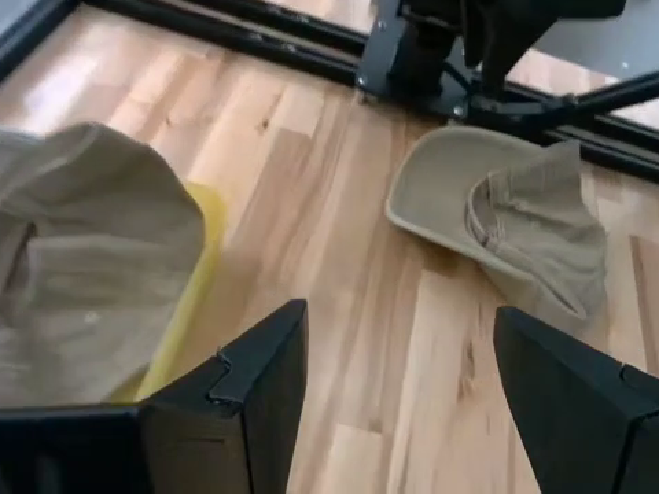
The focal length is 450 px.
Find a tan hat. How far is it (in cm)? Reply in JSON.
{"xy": [486, 194], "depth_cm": 45.2}
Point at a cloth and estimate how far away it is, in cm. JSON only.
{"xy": [77, 244], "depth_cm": 30.8}
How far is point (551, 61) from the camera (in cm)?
63.5
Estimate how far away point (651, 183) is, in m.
0.57
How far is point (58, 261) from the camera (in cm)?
30.5
